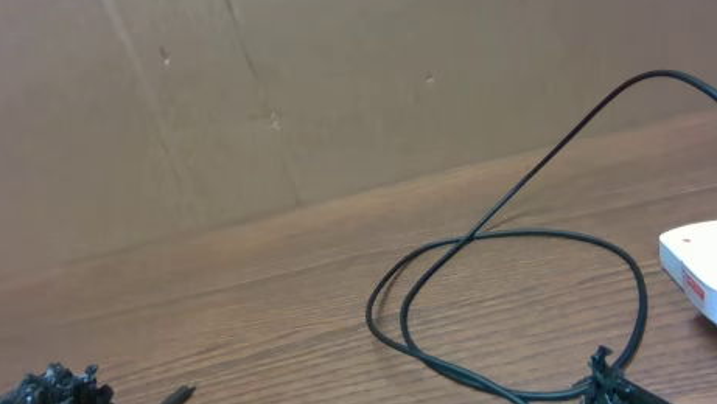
How far is the spot at pixel (131, 219) to the spot at pixel (621, 33)? (Unit: cm) A rough figure will do.
Answer:
65
depth of the spot at pixel (700, 134)
(Unit: cm) A rough figure will do.
Answer:
52
Quick one: depth of the spot at pixel (683, 260)? (Unit: cm) A rough figure will do.
Answer:
31
is the spot at pixel (201, 177) nearer to camera compared to the spot at pixel (621, 33)
True or false?
Answer:
false
